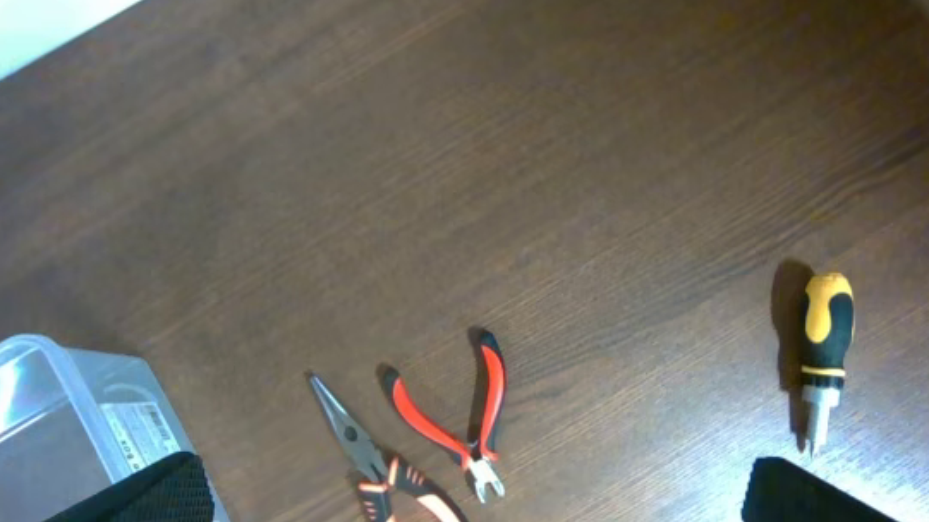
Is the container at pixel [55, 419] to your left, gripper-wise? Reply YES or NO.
YES
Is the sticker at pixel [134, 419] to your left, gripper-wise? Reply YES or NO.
YES
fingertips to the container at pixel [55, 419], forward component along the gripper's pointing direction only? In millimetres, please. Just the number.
235
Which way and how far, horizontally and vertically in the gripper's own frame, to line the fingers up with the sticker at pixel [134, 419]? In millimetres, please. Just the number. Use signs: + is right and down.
-202, 139
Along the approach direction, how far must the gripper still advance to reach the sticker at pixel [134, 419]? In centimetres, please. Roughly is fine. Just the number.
19
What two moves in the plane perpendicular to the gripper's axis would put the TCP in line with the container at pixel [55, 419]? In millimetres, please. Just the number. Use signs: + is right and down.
-294, 177
